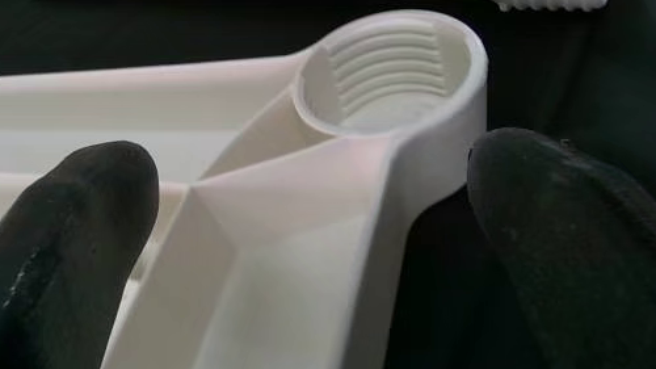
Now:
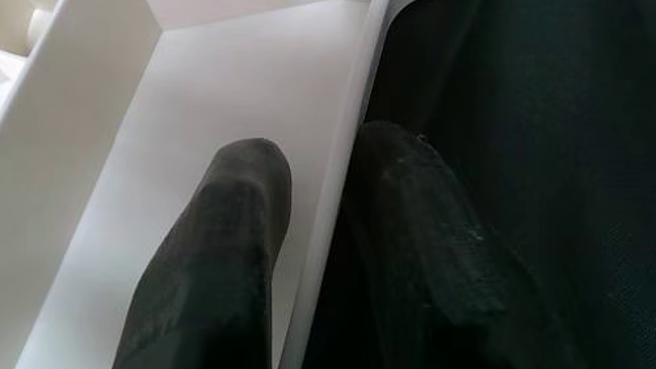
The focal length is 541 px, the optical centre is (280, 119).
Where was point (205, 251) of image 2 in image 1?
on the gripper
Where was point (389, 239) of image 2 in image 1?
on the gripper
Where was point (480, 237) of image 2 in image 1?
on the gripper
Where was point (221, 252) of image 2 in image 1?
on the gripper
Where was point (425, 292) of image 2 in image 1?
on the gripper
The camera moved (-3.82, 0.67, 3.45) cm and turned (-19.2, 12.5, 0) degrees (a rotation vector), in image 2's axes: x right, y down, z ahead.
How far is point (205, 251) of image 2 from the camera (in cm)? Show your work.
In image 1: it moves with the camera, so can't triangulate
Depth ~ 6.3 cm
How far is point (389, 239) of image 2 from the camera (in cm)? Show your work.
In image 1: it moves with the camera, so can't triangulate
Depth ~ 6.8 cm
